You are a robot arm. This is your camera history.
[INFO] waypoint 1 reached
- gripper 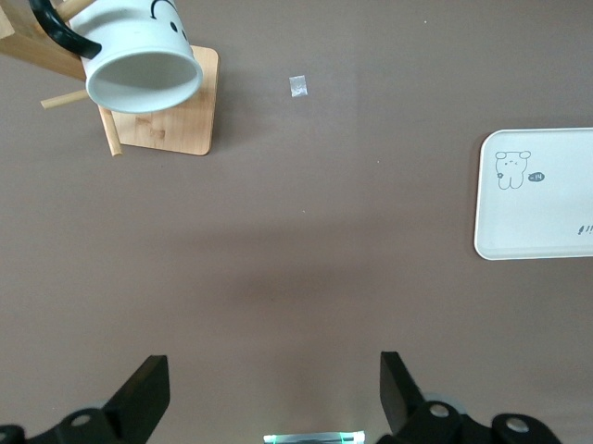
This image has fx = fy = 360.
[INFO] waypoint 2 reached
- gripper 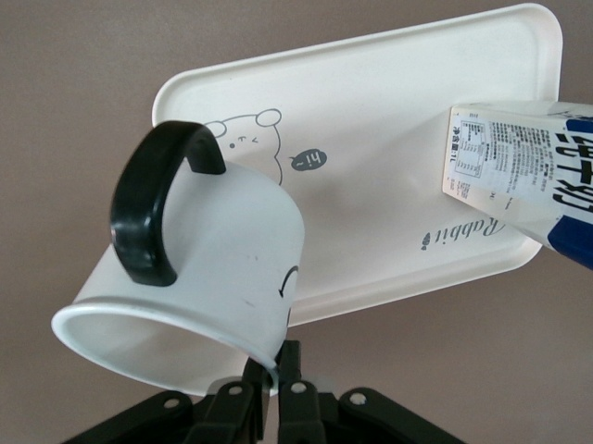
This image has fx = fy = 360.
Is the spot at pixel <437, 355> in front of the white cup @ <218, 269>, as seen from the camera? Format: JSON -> {"estimate": false}
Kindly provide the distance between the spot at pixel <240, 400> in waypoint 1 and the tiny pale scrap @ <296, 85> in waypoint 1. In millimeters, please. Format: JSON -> {"estimate_mm": 567}
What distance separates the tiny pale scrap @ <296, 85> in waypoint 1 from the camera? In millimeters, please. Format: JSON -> {"estimate_mm": 559}
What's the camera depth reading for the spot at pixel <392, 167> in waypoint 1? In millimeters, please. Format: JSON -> {"estimate_mm": 587}
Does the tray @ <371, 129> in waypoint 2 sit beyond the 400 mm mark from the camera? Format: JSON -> {"estimate": false}
